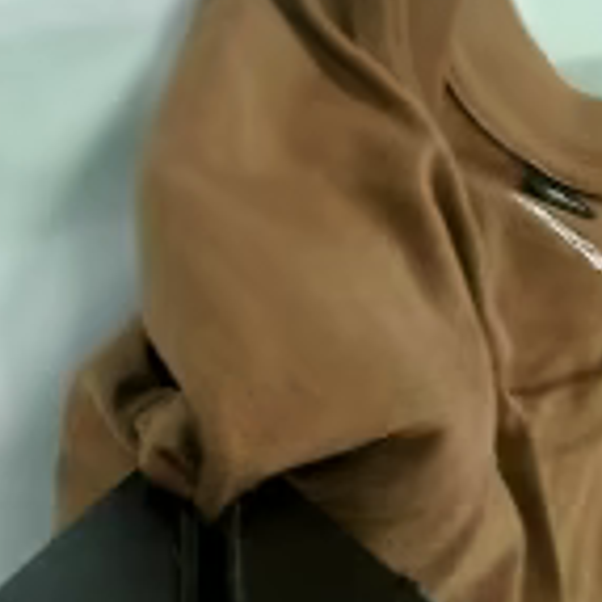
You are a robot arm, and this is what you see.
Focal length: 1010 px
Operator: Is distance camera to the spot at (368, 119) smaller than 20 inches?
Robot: yes
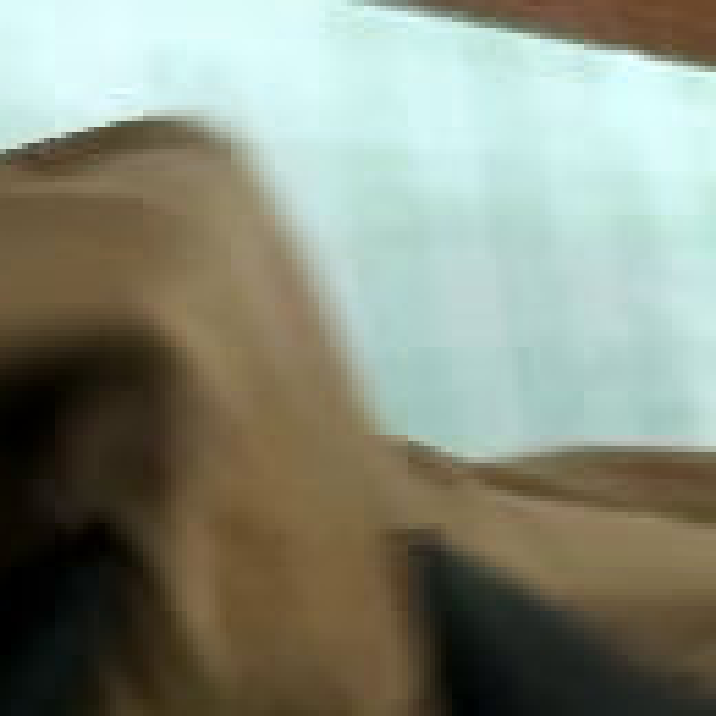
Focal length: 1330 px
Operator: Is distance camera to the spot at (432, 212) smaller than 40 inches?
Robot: yes
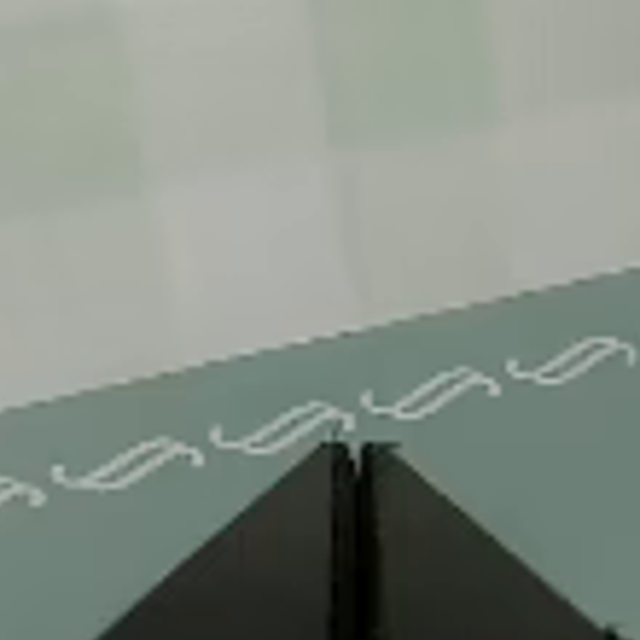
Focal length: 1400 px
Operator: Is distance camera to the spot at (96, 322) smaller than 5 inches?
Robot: no
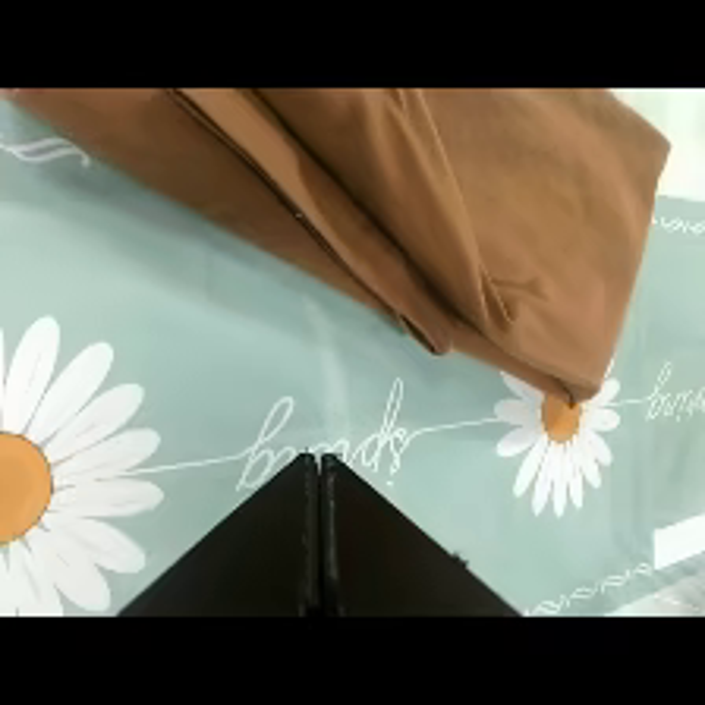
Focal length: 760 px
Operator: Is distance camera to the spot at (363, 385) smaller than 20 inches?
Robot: yes
